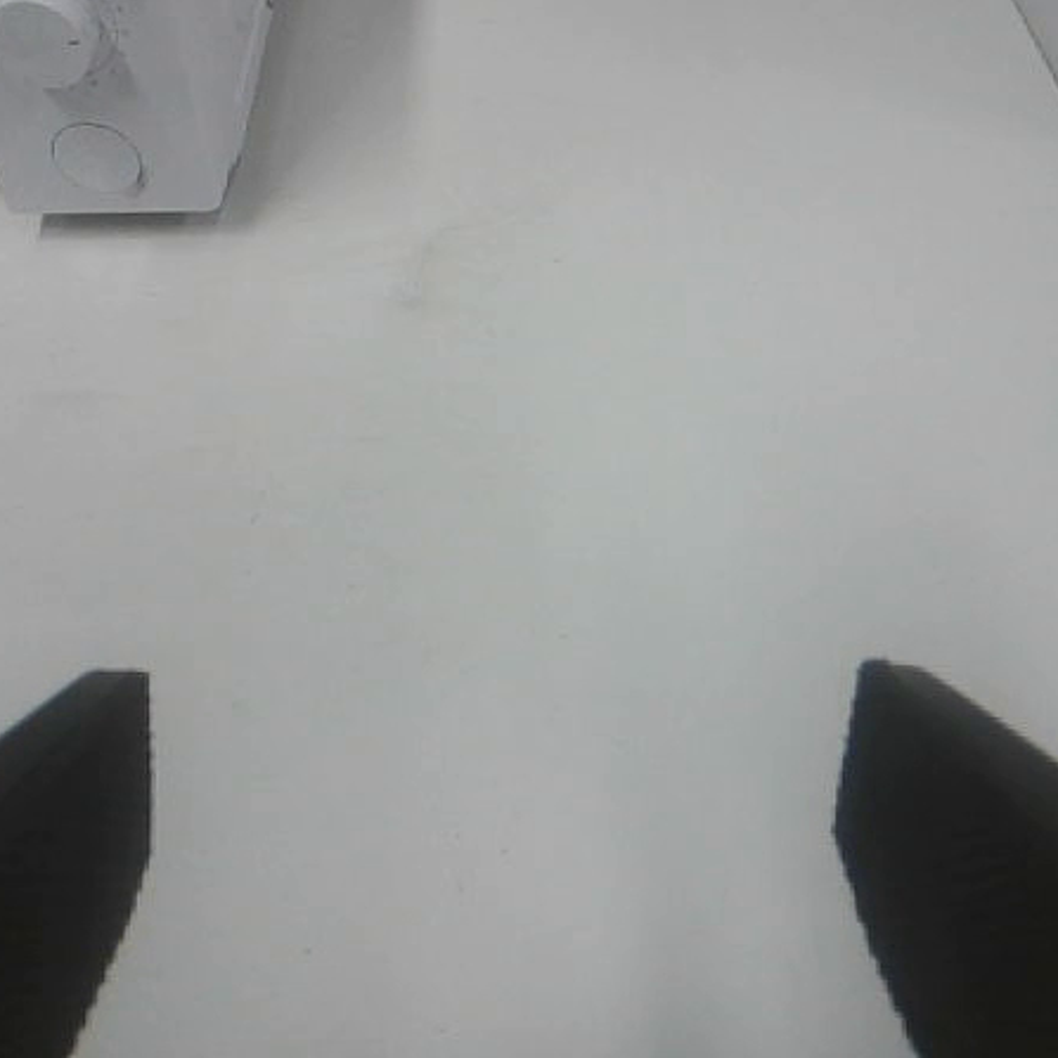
Does the round door button at [95, 157] measure less than 0.067 metres from side to side? Write 1 for yes and 0 for no. 1
